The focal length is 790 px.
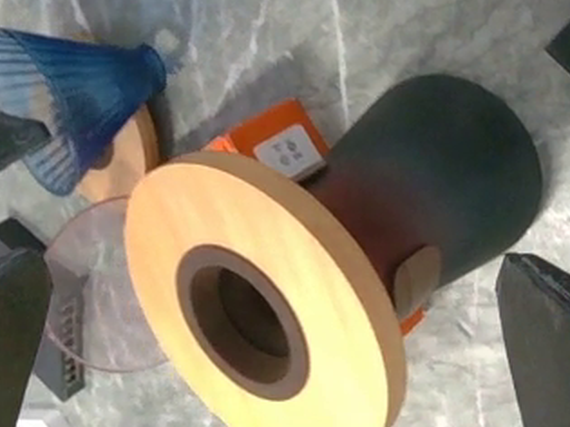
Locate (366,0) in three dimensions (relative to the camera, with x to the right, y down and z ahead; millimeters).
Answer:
(37, -98, 355)

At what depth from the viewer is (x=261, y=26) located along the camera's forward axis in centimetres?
40.5

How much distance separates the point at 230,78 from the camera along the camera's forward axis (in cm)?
43.8

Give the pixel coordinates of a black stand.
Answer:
[446, 170]

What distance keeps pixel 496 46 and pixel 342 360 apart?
0.155 m

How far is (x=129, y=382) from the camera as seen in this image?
2.316ft

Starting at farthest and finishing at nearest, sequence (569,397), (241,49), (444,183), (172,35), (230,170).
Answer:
1. (172,35)
2. (241,49)
3. (444,183)
4. (230,170)
5. (569,397)

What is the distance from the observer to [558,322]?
114 millimetres

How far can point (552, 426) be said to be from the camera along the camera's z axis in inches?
4.67

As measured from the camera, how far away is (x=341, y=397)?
254 mm

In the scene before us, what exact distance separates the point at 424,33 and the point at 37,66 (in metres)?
0.199

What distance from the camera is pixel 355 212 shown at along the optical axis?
279mm

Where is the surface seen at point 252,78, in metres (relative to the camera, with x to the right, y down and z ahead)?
(-0.018, -0.074, 0.428)

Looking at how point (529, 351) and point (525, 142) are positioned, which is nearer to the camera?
point (529, 351)

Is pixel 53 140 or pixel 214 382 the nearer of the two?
pixel 214 382

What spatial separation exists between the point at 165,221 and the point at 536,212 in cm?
16.6

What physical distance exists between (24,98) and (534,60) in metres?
0.281

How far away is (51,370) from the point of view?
74.4cm
